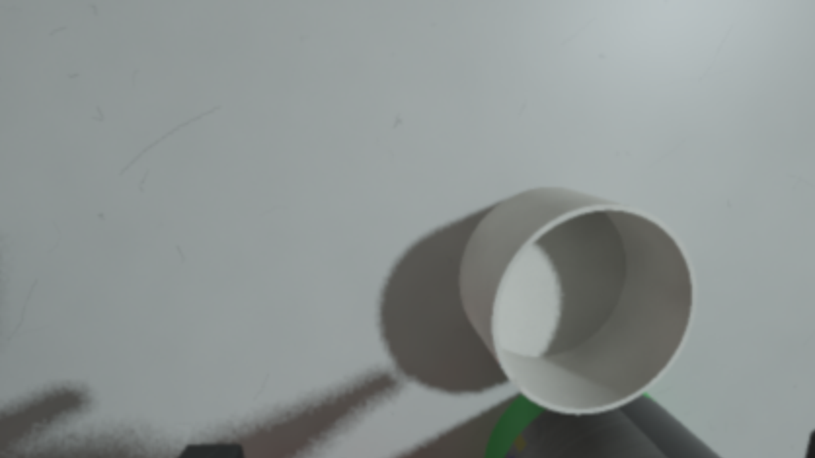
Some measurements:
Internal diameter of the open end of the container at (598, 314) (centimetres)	5 cm
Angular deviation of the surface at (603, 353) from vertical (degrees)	0 degrees
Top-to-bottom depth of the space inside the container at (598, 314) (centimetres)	4 cm
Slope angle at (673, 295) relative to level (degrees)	90 degrees
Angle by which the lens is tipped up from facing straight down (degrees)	13 degrees
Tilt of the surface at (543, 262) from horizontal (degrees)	0 degrees
